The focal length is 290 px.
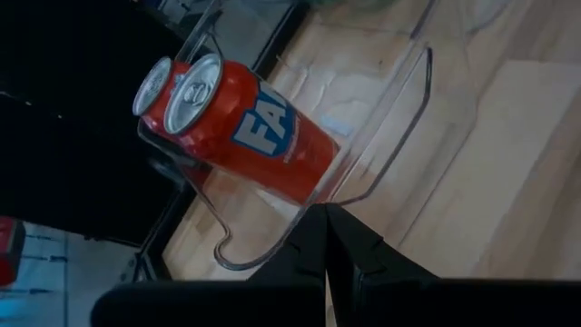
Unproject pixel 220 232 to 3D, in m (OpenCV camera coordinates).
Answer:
(-0.077, 0.070, 0.312)

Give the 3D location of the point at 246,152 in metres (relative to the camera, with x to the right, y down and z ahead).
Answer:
(-0.029, -0.009, 0.187)

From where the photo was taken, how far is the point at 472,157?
0.598ft

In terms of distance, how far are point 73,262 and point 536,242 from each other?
398.5 centimetres

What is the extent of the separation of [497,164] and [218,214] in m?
0.262

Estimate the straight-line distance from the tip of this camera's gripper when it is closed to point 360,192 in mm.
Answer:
121

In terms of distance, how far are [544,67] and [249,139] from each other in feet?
0.609

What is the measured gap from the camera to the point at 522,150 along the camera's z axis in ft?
0.546

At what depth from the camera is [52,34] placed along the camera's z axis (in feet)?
2.737

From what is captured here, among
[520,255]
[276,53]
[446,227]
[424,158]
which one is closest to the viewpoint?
[520,255]

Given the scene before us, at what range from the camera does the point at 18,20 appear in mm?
772

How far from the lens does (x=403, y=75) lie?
0.243 meters

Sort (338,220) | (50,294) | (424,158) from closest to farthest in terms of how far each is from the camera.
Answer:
(338,220) < (424,158) < (50,294)

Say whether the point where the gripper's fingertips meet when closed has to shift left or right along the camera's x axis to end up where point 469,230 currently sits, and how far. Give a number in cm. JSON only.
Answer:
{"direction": "right", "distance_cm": 9.1}

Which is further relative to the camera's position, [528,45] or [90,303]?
[90,303]

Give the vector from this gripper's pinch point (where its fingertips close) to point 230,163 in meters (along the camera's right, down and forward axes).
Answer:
(-0.050, -0.021, 0.079)

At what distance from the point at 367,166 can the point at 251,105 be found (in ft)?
0.339

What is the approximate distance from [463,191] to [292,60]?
0.834 ft

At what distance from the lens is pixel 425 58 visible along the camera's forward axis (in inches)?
9.27

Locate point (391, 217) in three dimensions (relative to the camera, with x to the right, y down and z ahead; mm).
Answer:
(67, 35, 199)

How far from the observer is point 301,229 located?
3.24 inches

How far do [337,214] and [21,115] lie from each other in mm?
1259

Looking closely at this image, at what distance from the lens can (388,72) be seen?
0.255 m

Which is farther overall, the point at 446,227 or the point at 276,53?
the point at 276,53

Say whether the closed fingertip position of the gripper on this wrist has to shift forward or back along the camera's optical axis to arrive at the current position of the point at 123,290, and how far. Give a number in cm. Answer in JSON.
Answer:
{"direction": "back", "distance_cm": 7.4}

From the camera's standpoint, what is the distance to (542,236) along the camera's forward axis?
0.146 metres

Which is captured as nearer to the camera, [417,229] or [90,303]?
[417,229]
